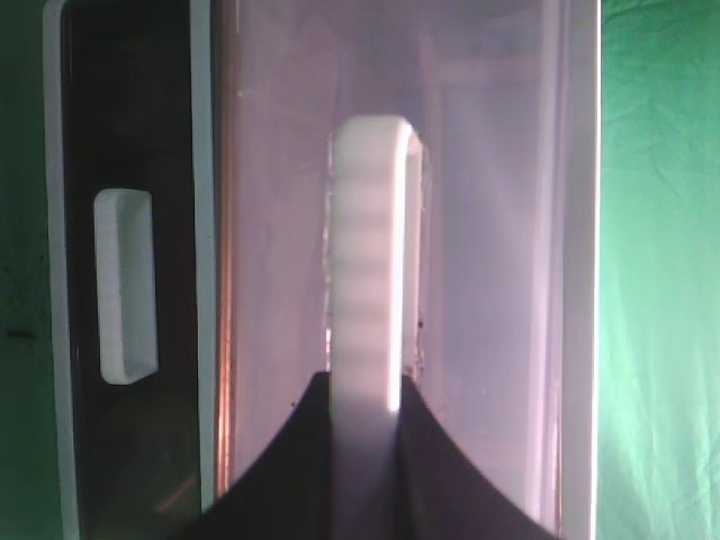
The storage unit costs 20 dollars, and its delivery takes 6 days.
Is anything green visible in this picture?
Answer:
Yes, something green is visible.
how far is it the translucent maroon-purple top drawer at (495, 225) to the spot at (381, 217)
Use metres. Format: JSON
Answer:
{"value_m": 0.182}
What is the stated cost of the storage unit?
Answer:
The storage unit costs 20 dollars.
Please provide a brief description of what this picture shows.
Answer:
The picture shows a close view of a translucent, purplish drawer front in a pale frame, next to a darker section.
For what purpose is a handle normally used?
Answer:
A handle is normally used for gripping something in order to pull or carry it.
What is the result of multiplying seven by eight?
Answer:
Fifty-six
